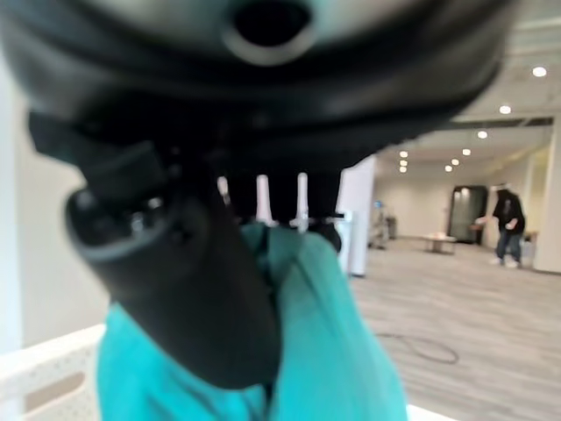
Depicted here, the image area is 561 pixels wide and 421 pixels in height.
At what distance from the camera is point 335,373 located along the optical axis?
2.77 inches

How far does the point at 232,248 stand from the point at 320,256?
0.032 metres

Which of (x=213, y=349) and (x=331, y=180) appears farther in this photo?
(x=331, y=180)

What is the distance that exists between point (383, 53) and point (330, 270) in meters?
0.059

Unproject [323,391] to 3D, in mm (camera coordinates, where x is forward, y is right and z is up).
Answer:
(69, 11, -45)

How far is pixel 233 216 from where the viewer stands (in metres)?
0.067

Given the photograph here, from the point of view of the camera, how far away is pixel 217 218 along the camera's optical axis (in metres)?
0.061

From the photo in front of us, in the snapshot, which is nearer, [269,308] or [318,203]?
[269,308]

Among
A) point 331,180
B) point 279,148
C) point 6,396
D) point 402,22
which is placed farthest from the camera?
point 6,396

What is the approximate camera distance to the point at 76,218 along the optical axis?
0.056 meters

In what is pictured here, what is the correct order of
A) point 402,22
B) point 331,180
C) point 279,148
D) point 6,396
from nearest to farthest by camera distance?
point 402,22 → point 279,148 → point 331,180 → point 6,396

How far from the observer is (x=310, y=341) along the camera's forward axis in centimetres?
7.1

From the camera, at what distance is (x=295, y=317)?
0.073 metres

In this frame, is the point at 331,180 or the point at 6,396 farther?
the point at 6,396

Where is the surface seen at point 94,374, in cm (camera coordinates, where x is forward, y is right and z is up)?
(26.0, -18.3, -15.3)

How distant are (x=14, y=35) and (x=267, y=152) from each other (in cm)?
4.8

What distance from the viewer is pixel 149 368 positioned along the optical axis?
0.076 m

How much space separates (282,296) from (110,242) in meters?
0.045

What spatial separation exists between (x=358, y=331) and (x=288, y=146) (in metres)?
0.055

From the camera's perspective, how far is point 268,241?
8.8 centimetres

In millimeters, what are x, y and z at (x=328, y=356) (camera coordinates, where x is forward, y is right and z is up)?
(71, 13, -37)

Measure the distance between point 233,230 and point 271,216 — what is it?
59 mm

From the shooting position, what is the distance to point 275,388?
71mm
